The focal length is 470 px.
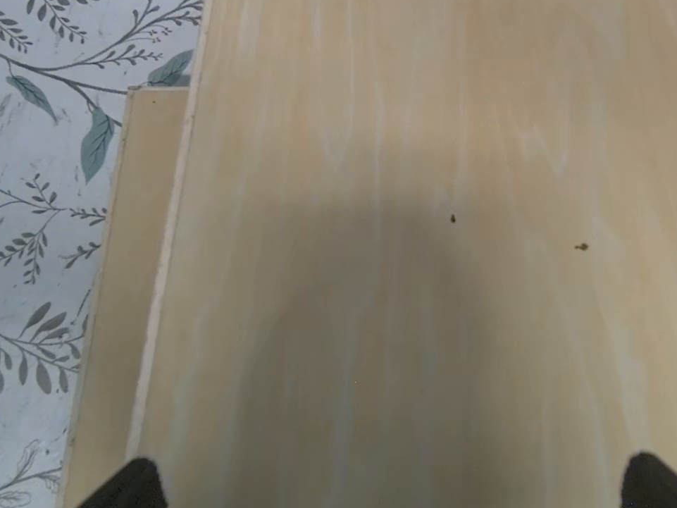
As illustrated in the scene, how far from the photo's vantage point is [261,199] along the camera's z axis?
0.153 m

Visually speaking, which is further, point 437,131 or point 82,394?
point 82,394

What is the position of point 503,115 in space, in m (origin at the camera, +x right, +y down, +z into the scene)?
(0.062, -0.048, 0.167)

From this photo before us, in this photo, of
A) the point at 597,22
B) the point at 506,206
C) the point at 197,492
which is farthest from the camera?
the point at 597,22

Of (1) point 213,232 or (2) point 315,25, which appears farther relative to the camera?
(2) point 315,25

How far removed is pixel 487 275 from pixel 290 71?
3.75 inches

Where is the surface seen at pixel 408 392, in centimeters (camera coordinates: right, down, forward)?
(2.1, 3.7, 13.8)

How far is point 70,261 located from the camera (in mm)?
253

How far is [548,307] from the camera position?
0.148 metres

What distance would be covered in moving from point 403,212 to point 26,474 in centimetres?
20.3

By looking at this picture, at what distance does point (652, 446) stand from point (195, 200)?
155 millimetres

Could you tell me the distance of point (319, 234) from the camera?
150mm

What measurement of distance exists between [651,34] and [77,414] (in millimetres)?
270

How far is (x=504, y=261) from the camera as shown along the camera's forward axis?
0.497 feet

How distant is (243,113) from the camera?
161 mm

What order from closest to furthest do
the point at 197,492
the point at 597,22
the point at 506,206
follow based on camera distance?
the point at 197,492 < the point at 506,206 < the point at 597,22

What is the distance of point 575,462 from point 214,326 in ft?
0.360

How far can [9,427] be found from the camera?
0.238 m

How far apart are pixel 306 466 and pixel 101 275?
0.125 m

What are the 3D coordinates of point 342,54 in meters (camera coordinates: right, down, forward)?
(0.002, -0.069, 0.171)

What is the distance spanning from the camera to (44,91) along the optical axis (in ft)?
0.901

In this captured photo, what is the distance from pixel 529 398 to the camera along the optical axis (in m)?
0.140

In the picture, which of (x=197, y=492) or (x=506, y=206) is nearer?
(x=197, y=492)
